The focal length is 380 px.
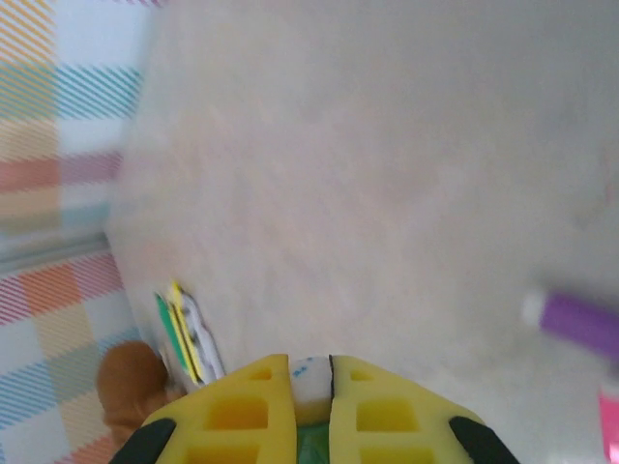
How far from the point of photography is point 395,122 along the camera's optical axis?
167 mm

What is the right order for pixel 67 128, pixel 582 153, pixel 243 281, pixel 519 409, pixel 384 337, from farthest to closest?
pixel 67 128
pixel 243 281
pixel 384 337
pixel 519 409
pixel 582 153

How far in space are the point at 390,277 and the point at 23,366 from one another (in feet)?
2.55

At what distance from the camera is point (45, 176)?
530 mm

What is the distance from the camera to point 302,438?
72mm

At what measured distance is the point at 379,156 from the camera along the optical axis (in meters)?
0.18

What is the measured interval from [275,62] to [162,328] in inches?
19.51

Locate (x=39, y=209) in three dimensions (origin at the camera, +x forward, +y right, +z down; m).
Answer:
(0.605, -0.427, -0.039)

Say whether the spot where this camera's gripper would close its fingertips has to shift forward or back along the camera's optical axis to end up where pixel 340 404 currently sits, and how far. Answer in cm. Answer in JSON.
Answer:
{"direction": "back", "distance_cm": 2.5}

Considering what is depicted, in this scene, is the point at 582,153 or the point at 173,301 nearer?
the point at 582,153

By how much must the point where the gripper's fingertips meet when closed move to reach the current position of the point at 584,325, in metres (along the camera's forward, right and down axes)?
(0.026, 0.087, -0.006)

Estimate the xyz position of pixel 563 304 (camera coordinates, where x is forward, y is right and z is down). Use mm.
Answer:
(124, 85, 24)

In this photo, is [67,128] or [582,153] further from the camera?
[67,128]

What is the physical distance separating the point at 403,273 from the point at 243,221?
153 millimetres

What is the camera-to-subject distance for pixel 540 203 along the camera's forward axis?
129mm

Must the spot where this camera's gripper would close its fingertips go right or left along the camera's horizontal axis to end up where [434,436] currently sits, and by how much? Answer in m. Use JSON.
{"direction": "right", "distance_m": 0.018}

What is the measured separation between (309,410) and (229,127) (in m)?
0.24

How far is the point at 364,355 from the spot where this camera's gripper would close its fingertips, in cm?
14.0

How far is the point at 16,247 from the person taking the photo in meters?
0.70

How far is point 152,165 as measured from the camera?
0.44m

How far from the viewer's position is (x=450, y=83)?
143 mm

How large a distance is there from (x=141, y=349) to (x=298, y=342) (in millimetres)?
447

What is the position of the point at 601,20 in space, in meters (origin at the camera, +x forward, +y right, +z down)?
(0.106, 0.083, -0.060)

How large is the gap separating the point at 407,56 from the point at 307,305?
165mm

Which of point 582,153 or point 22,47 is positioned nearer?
point 582,153

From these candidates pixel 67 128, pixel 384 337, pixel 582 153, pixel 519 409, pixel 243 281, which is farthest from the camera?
pixel 67 128

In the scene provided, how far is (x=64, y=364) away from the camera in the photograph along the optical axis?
719mm
